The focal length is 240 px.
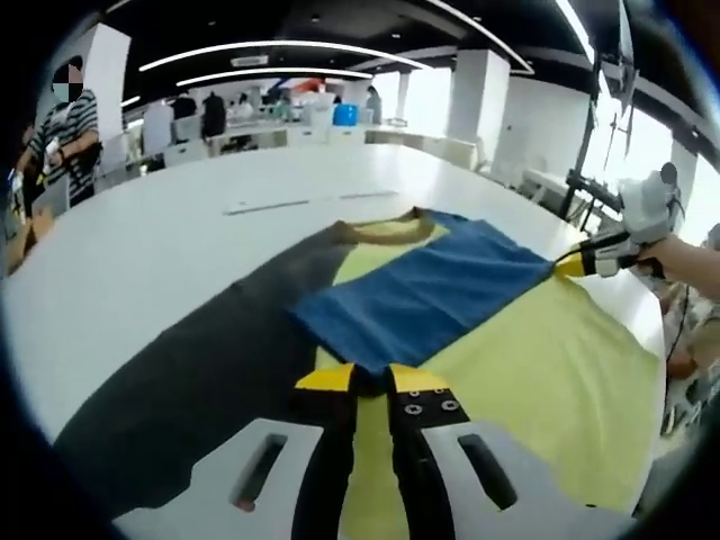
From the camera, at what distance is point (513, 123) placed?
126.85 inches

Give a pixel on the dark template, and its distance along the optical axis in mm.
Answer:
(214, 361), 121 mm

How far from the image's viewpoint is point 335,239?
0.845 ft

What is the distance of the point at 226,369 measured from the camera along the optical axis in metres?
0.120

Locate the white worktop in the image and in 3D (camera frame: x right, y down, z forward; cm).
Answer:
(169, 246), at (-24.9, -2.3, 21.7)

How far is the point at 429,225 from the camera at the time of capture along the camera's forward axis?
0.301 metres

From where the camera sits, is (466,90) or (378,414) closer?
(378,414)

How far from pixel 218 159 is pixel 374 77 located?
6.507m

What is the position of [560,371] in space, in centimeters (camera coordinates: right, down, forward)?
(15.7, 8.7, 13.5)

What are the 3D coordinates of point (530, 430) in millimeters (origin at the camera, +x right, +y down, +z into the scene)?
(105, 108, 101)

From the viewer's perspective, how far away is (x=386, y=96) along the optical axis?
16.040 ft

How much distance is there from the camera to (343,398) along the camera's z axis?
7.9 centimetres

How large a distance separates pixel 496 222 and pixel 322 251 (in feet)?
1.012

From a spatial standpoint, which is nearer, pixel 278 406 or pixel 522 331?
pixel 278 406

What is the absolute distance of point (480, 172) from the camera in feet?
9.410

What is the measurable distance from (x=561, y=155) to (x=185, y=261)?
4567mm

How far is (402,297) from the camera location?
0.189 metres

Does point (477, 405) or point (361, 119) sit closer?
point (477, 405)

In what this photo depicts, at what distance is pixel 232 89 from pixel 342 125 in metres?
4.552
